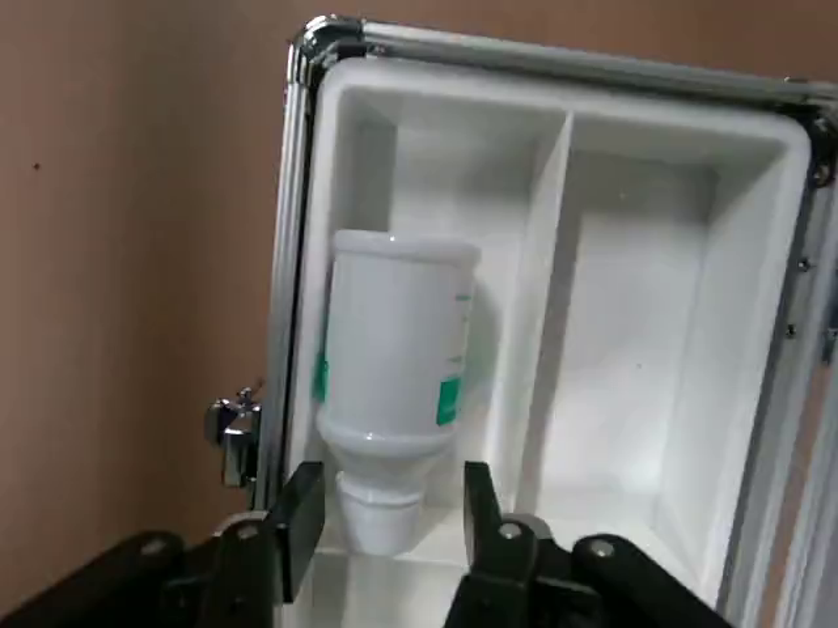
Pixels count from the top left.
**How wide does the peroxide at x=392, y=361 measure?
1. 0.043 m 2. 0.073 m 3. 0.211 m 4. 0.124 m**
1. 0.043 m

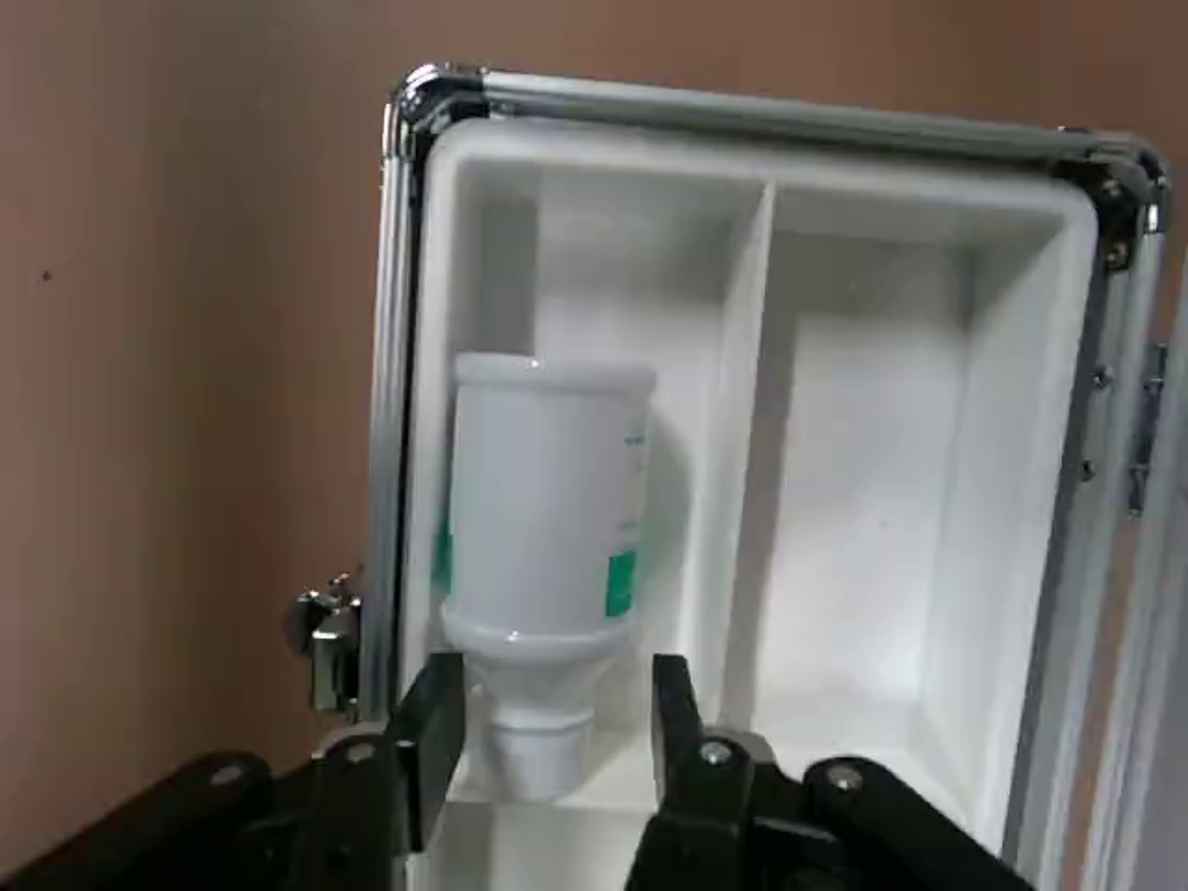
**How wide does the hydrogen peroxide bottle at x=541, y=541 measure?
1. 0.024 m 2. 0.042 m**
2. 0.042 m

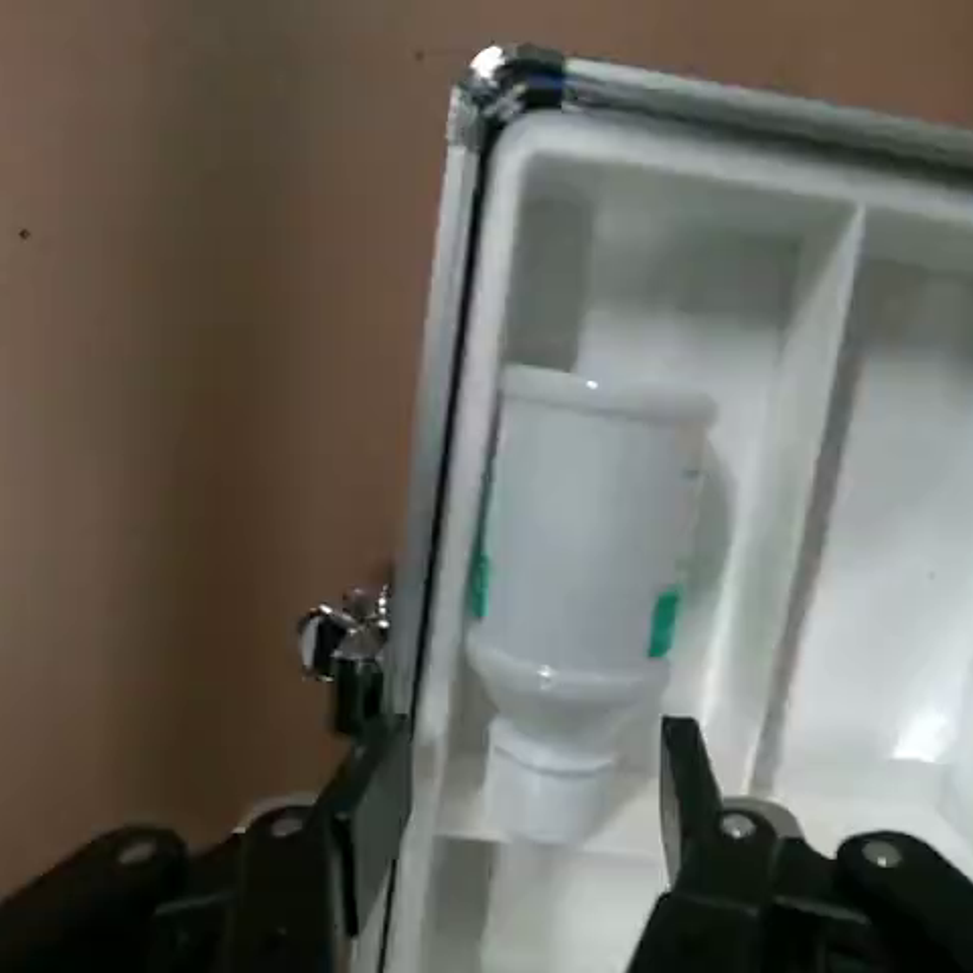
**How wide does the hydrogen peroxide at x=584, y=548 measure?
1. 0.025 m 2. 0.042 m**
2. 0.042 m

